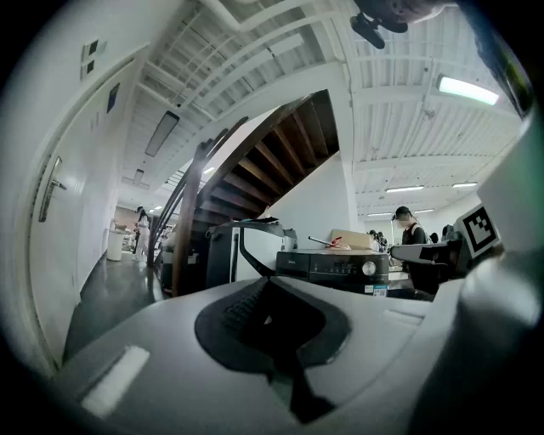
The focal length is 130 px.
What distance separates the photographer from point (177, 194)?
2.06m

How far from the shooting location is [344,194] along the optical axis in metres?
2.02

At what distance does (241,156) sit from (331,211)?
164.5 centimetres

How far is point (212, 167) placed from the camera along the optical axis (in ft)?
5.70

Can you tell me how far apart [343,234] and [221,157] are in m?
2.14

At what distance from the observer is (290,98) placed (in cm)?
112.9

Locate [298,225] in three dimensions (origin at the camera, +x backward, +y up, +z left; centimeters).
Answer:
(-225.8, -18.0, -52.0)

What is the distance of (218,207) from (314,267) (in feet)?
5.76

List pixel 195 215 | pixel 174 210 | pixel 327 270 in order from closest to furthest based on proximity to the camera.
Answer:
pixel 327 270, pixel 195 215, pixel 174 210

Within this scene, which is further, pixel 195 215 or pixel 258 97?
pixel 195 215

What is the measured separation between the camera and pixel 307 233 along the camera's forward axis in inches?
85.43

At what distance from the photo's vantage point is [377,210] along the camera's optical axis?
4.30 metres

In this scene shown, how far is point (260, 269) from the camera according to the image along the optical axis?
953 millimetres

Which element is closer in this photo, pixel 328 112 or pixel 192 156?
pixel 328 112

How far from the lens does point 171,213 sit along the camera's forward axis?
2098 mm

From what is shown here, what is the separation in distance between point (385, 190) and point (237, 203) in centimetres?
457.9

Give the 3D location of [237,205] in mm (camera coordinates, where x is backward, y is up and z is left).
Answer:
(-2088, 172, 533)

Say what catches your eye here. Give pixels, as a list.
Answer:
- cap (403, 210)
- white door (76, 238)
